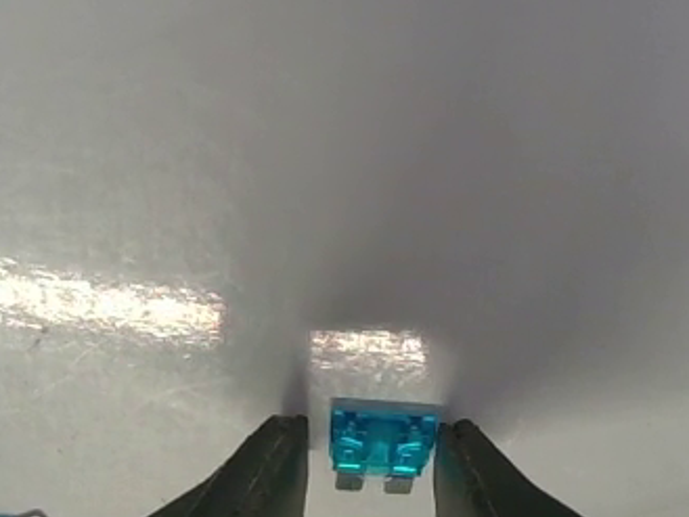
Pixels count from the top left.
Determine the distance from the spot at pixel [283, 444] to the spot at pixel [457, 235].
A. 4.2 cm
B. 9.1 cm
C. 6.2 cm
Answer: A. 4.2 cm
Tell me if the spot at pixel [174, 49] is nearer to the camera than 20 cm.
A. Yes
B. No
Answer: A. Yes
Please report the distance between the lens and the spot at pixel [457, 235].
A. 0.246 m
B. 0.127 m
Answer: B. 0.127 m
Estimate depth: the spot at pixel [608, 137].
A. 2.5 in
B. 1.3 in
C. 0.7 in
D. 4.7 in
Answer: D. 4.7 in
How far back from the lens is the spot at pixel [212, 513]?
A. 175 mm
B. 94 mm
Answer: B. 94 mm
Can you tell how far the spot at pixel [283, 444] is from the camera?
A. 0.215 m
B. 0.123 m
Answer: B. 0.123 m
